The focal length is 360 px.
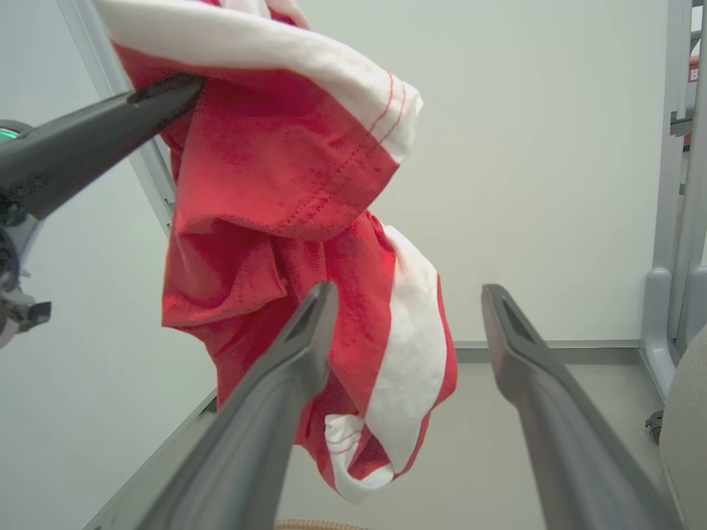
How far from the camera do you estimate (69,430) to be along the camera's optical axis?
0.61m

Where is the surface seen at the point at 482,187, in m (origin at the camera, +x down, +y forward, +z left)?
(-0.137, 0.612, -0.227)

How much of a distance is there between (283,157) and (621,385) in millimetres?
783

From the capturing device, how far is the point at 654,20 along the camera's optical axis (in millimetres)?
427

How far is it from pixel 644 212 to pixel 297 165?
2.083 ft

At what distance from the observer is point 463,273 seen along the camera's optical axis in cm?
69.7

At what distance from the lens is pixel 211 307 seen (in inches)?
5.91

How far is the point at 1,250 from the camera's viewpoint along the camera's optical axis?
5.18 inches

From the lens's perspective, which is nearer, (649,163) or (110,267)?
(649,163)

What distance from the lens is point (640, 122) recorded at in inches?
19.01

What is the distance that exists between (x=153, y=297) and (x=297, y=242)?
0.71m

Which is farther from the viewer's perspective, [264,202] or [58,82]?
[58,82]

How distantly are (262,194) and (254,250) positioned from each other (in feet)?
0.08

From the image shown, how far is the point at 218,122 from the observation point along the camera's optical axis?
138 mm

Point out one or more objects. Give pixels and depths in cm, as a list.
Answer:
- hanging garment (294, 221): 13.8 cm

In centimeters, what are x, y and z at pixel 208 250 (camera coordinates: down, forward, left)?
(-0.5, 14.1, 5.4)

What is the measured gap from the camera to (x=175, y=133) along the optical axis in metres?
0.15
